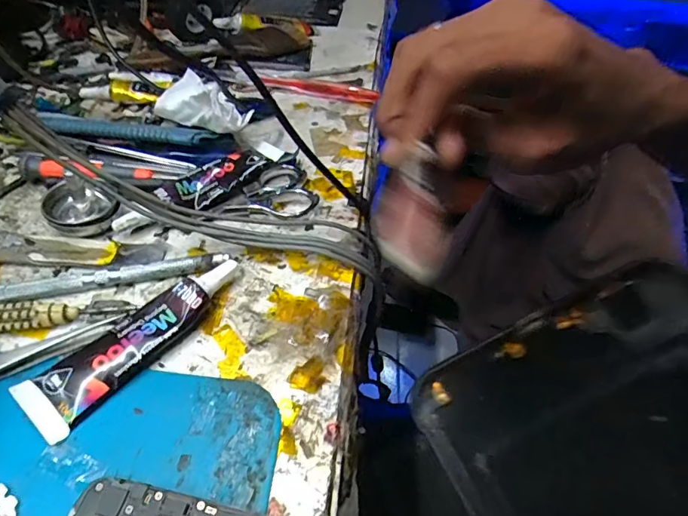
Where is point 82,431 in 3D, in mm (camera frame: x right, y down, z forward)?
(-107, 71, 180)

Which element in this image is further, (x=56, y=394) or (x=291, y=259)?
(x=291, y=259)

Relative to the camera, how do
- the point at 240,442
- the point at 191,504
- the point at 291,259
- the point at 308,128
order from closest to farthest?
the point at 191,504
the point at 240,442
the point at 291,259
the point at 308,128

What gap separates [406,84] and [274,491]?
170 millimetres

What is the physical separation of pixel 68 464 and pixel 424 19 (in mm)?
1084

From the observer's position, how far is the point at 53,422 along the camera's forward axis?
0.179m

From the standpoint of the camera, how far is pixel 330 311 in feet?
0.748

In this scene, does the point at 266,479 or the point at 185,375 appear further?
the point at 185,375

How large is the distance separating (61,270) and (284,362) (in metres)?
0.137

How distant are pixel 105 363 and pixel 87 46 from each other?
38.3cm

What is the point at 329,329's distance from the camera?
219 mm

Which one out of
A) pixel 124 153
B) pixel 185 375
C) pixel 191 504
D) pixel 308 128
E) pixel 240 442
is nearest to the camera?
pixel 191 504

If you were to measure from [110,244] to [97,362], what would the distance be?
87mm

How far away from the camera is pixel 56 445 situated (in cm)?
17.6

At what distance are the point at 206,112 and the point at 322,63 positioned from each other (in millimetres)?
176

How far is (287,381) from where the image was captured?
0.664 feet

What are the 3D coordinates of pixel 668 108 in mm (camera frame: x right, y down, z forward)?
(148, -69, 222)

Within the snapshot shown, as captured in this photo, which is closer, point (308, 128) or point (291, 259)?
point (291, 259)

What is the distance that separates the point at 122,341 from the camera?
0.199 meters

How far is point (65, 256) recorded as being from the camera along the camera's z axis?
0.801 feet

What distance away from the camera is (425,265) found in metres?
0.119

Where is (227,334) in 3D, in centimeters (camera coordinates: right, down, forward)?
(-5.7, 3.7, 21.9)

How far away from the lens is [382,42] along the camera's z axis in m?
0.493
